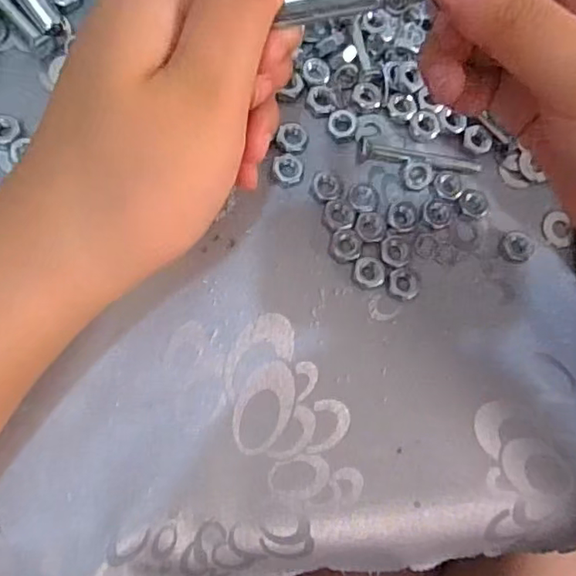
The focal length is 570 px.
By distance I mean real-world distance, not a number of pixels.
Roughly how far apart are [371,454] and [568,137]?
13.3cm

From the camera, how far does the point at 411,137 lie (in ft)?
0.841

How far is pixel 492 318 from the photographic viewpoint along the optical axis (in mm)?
244

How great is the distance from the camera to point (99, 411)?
0.211m

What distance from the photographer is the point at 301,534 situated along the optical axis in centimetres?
21.5

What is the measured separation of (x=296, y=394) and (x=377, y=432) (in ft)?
0.116

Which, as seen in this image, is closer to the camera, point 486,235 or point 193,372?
point 193,372

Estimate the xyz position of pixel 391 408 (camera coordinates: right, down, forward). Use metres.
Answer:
(0.041, 0.049, 0.228)

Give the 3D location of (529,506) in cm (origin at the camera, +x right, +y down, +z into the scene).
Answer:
(9.7, 8.8, 22.8)

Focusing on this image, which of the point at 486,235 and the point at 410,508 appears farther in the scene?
the point at 486,235

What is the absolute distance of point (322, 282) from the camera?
235 millimetres

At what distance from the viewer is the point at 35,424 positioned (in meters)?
0.207

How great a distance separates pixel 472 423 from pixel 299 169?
12.7 centimetres

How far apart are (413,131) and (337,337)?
101mm

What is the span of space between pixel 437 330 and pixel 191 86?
0.496ft

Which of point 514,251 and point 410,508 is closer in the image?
point 410,508

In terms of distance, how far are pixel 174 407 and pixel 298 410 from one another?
48 mm

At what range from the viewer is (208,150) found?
138 mm

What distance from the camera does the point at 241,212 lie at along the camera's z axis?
23.6 centimetres

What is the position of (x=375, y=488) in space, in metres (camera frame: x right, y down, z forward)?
(0.034, 0.078, 0.220)

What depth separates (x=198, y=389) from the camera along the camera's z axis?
218 millimetres
